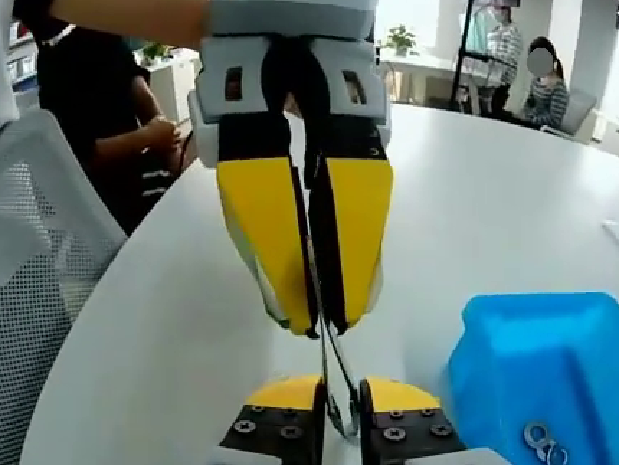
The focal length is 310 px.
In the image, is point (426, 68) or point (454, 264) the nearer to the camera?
point (454, 264)

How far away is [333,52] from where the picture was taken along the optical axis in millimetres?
119

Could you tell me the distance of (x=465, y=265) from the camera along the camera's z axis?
8.78 inches

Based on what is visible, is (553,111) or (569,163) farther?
(553,111)

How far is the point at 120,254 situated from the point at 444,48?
441.7 cm

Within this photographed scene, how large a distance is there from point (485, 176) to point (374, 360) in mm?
316

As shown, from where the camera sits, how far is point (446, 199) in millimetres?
305

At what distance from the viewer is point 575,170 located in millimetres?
413

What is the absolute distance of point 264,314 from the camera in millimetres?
192

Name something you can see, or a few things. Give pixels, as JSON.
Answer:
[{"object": "tweezers", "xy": [328, 363]}]

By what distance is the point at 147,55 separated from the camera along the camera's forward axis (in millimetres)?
2757

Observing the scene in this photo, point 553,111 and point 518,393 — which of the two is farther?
point 553,111

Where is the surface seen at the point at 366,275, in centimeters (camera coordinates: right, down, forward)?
(1.4, 1.1, 7.5)

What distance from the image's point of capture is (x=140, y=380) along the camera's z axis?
0.148 metres

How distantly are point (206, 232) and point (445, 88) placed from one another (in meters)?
2.688

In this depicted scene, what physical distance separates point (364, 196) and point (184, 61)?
3674mm

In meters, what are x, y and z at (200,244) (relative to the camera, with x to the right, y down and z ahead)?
(-0.094, 0.009, 0.250)

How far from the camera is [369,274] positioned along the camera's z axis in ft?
0.246
